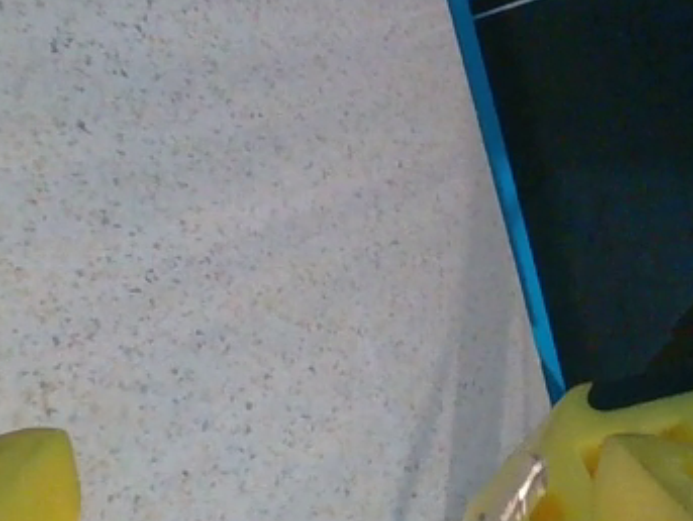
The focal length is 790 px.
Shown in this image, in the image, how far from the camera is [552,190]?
683 millimetres

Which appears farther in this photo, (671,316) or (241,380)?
(671,316)

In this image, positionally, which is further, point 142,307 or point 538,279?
point 538,279

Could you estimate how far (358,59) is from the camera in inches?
19.17

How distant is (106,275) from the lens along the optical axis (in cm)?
30.2

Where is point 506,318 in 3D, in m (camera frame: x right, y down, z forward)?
(0.122, 0.043, 0.615)

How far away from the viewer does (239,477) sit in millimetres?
349

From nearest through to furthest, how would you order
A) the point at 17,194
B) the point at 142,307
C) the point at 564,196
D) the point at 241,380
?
the point at 17,194 < the point at 142,307 < the point at 241,380 < the point at 564,196

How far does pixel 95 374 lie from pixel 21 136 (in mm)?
92

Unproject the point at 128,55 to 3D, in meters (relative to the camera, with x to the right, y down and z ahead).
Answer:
(-0.093, -0.087, 0.325)

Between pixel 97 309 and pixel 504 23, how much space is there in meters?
0.491

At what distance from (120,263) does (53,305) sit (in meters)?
0.035

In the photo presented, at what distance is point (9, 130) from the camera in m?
0.273

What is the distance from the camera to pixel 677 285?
652 mm

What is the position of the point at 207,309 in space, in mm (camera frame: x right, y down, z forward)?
(-61, 21, 346)

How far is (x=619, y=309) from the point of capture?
0.680m

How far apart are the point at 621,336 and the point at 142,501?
0.492 meters

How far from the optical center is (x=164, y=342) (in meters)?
0.324

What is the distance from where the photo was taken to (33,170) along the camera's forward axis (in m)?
0.280

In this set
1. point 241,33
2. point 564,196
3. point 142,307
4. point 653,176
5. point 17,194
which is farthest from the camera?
point 564,196

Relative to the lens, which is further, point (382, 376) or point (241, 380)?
point (382, 376)

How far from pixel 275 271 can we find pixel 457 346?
19.3cm

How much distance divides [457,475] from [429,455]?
3.8 cm
